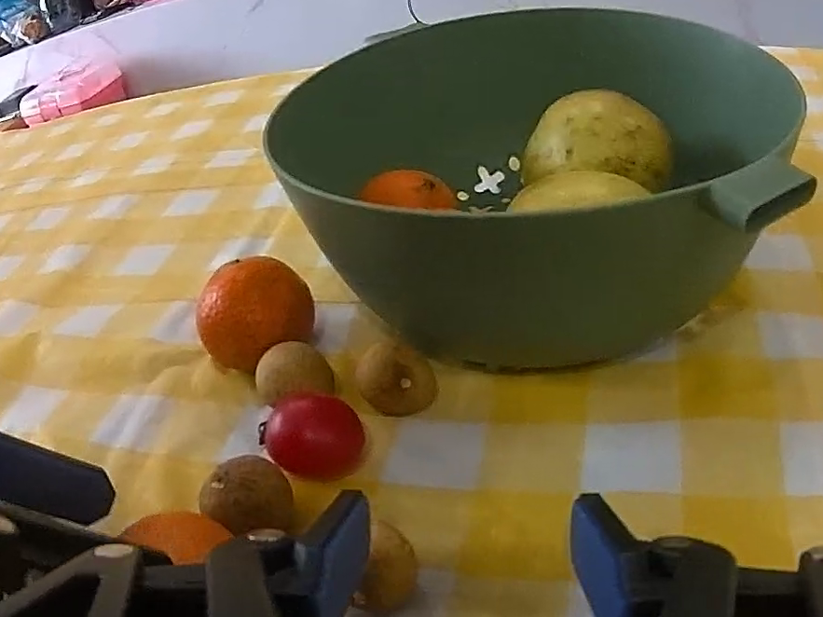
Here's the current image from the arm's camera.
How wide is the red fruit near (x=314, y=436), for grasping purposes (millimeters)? 34 mm
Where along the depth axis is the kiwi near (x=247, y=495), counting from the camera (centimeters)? 19.1 cm
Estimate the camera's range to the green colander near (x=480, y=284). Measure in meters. 0.193 m
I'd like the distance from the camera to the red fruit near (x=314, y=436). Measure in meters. 0.208 m
